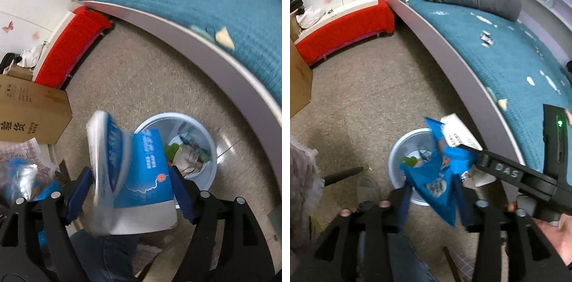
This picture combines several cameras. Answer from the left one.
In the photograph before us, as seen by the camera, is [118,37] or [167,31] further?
[118,37]

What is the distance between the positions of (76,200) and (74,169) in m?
1.041

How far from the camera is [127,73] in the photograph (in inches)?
28.82

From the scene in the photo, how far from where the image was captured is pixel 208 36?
0.139 m

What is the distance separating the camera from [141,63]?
682 millimetres

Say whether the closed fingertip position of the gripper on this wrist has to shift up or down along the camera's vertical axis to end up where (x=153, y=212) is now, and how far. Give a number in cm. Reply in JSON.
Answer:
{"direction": "down", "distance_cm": 2.9}

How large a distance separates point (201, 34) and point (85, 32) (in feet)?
3.350

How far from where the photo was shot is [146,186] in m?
0.108

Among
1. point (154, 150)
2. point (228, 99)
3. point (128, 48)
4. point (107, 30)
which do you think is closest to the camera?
point (154, 150)

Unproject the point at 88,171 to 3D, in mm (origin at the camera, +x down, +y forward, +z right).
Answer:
(25, 101, -42)

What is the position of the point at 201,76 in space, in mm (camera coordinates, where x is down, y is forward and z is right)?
(-288, 524, 283)

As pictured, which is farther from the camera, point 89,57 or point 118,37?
point 89,57

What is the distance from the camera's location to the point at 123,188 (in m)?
0.110

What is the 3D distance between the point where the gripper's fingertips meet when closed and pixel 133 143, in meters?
0.027

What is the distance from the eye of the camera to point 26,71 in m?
0.720

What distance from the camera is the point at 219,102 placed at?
0.487 metres

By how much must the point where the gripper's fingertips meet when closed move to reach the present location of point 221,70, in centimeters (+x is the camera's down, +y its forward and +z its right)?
(-15.1, 5.3, 15.6)

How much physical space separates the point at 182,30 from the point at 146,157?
23.2 cm

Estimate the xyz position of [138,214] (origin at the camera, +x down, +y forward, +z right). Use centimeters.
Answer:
(6.1, 9.9, -0.1)

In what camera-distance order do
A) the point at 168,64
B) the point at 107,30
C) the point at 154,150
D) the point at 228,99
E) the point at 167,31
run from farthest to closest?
the point at 107,30
the point at 168,64
the point at 228,99
the point at 167,31
the point at 154,150

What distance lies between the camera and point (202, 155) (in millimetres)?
492

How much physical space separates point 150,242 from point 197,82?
2.935ft

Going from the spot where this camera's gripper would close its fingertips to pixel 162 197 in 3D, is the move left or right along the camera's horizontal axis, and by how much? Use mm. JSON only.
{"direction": "right", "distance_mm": 27}

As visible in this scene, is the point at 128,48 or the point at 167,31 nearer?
the point at 167,31

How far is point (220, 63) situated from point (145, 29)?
328 mm

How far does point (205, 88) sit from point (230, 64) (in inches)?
16.85

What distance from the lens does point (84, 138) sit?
906 millimetres
